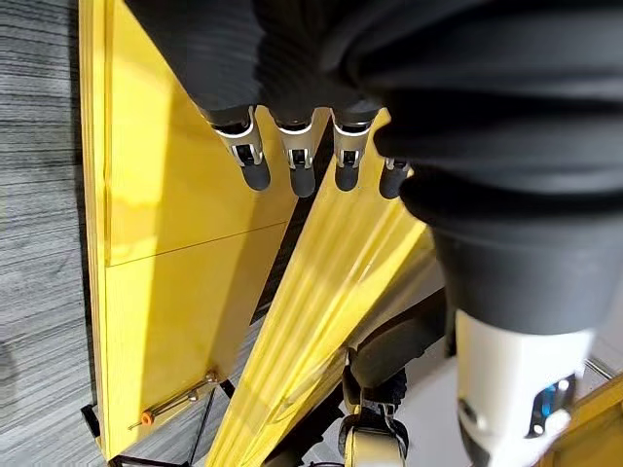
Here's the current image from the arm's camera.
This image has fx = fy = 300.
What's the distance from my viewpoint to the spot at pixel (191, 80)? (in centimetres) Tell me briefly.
Close to 7.7 centimetres.
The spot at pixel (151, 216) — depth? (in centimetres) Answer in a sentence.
The depth is 46.5 centimetres.
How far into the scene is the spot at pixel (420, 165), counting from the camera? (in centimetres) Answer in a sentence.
It's roughly 6.4 centimetres from the lens.
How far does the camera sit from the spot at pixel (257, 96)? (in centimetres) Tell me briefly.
8.3 centimetres from the camera.
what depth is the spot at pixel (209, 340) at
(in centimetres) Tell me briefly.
84.8 centimetres or so.
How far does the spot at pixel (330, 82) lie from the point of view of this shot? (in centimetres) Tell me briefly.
About 7.2 centimetres from the camera.
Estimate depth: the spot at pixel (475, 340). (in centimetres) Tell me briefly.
Roughly 7.1 centimetres from the viewpoint.
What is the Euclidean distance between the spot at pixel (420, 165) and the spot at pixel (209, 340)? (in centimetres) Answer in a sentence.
The distance is about 88.9 centimetres.
